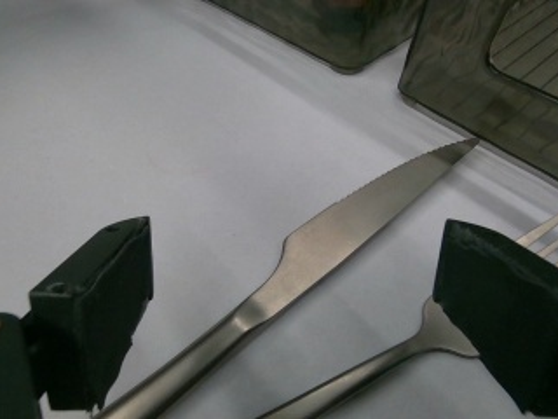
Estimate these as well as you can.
From where this photo was taken, how far away is point (180,151), in inches? Leave out the unit.
6.8
Please determine how far apart point (522,154) and point (293,144) are. (Unit: inches) Leave out the unit.
3.7
What's the distance from my viewpoint to point (74,341), in inches? Leave out the unit.
2.3
Which one is farther, camera-wise: point (550,23) or point (367,255)?
point (550,23)
What's the 3D distance point (367,255) to point (550,23), in inches? Leave out the unit.
8.1
